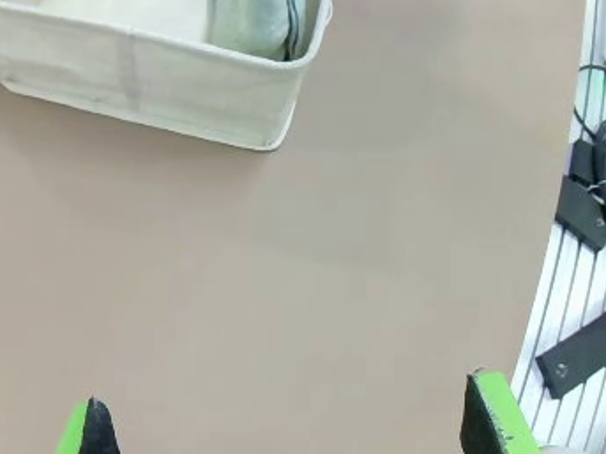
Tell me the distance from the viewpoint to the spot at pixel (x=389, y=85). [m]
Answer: From the lens, the spot at pixel (x=389, y=85) is about 0.640m away.
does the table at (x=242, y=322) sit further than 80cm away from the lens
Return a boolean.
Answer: false
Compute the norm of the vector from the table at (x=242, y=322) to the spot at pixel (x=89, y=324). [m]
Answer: The Euclidean distance from the table at (x=242, y=322) to the spot at pixel (x=89, y=324) measures 0.129m.
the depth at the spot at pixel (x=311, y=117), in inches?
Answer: The depth of the spot at pixel (x=311, y=117) is 24.0in.
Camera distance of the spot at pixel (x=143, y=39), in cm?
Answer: From where the picture was taken, the spot at pixel (x=143, y=39) is about 44.4cm away.
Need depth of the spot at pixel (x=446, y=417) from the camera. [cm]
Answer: The spot at pixel (x=446, y=417) lies at roughly 55.1cm from the camera.
